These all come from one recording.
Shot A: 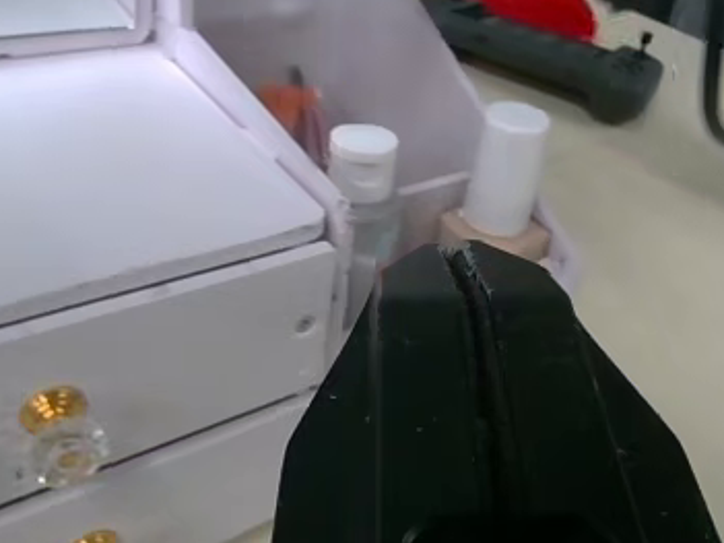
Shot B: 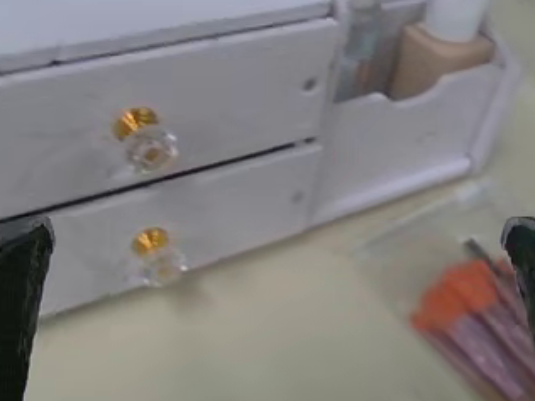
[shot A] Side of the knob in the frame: left.
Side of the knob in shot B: left.
